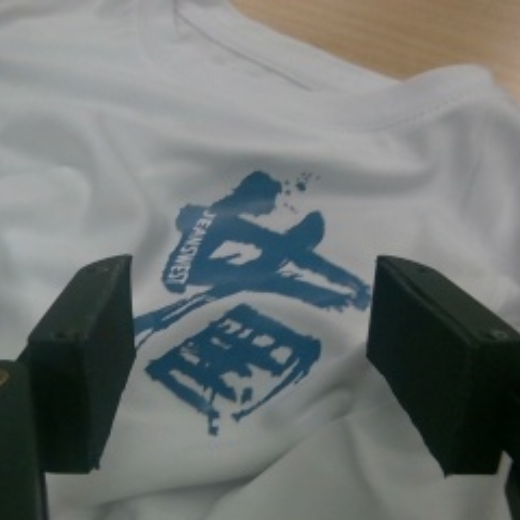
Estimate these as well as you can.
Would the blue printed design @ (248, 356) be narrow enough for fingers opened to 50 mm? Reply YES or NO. YES
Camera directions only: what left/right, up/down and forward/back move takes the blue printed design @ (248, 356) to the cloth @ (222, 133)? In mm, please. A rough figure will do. left by 5 mm / up by 65 mm / forward by 62 mm
